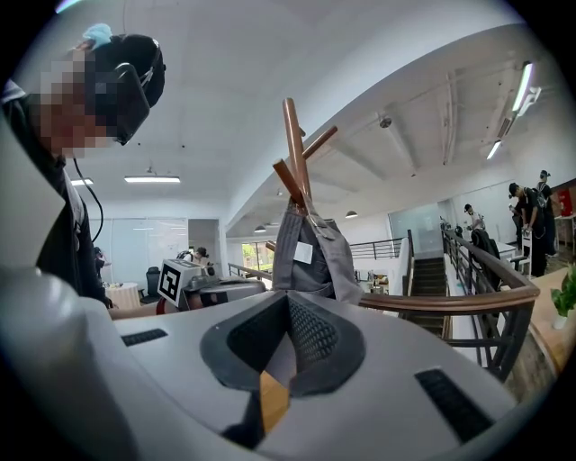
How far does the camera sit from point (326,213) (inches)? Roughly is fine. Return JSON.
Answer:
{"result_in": 254}
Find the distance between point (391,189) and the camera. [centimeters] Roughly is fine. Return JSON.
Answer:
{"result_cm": 419}
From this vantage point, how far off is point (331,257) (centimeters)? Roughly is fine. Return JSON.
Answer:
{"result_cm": 18}
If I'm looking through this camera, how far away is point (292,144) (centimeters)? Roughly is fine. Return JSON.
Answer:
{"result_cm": 27}
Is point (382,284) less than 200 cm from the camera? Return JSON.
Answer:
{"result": false}
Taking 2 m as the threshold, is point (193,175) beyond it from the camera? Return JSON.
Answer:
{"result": true}
